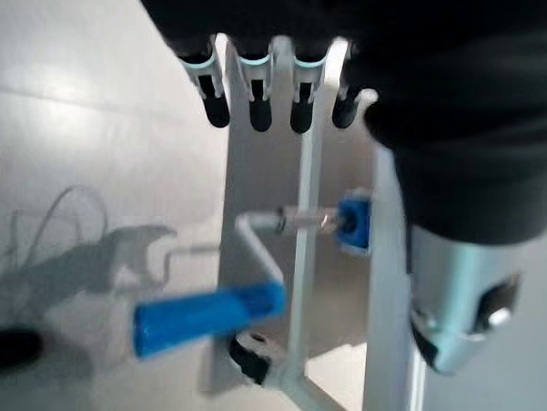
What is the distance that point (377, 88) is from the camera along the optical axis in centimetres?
11.0

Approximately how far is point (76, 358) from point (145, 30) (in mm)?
671

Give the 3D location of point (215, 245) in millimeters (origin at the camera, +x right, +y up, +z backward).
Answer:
(-145, -100, -711)

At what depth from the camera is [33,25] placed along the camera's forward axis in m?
0.52

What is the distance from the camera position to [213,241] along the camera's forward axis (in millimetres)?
708

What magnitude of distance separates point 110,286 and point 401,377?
544 millimetres

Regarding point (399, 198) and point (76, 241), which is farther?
point (76, 241)

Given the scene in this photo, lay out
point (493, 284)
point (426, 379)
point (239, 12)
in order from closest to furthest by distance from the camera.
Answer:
point (239, 12)
point (493, 284)
point (426, 379)

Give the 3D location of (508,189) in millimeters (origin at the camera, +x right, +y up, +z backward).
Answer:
(107, 7, -126)

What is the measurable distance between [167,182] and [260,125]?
0.49 meters

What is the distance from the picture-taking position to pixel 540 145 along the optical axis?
0.10 meters

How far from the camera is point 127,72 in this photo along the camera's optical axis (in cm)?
61.3

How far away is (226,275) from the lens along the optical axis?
28.48 inches

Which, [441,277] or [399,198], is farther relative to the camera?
[399,198]

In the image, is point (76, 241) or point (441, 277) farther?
point (76, 241)

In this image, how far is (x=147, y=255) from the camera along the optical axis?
0.61 m

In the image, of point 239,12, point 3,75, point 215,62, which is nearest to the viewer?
point 239,12

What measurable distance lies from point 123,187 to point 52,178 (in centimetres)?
11.2

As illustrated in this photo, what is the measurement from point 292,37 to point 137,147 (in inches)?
23.97

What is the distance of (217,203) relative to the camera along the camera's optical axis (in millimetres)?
722

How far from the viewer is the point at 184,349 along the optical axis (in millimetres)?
646

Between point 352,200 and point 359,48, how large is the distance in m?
0.25

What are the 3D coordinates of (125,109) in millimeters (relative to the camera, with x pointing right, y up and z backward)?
(-301, 194, -604)
